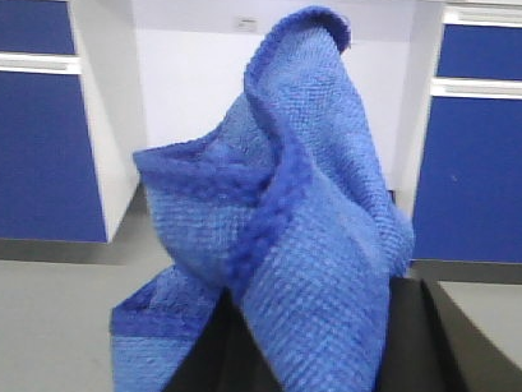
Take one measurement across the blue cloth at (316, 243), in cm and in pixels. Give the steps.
Actual size ~ 5.0 cm
Opposite edges: (153, 221), (410, 257)
Apparent size = sqrt((410 - 153)**2 + (257 - 221)**2) = 260 px
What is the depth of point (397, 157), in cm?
169.2
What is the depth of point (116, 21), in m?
1.42
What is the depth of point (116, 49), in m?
1.43
